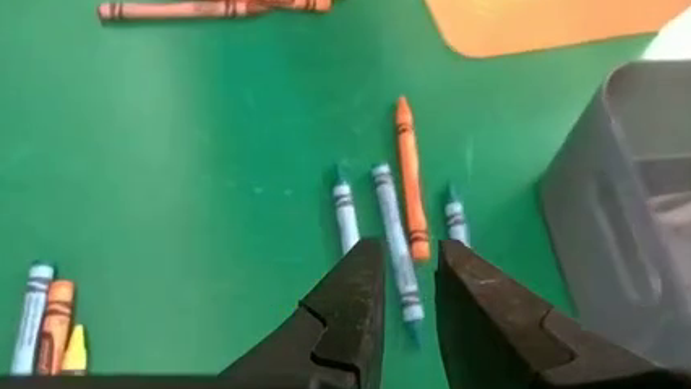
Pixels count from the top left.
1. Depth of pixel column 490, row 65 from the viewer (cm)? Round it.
Around 31 centimetres.
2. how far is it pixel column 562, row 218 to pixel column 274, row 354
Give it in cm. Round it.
Somewhere around 22 centimetres.
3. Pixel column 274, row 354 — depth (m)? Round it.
Looks like 0.06 metres.
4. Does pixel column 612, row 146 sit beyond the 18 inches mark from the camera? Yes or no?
no
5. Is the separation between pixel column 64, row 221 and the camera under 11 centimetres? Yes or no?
no
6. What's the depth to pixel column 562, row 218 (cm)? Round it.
Approximately 25 centimetres.
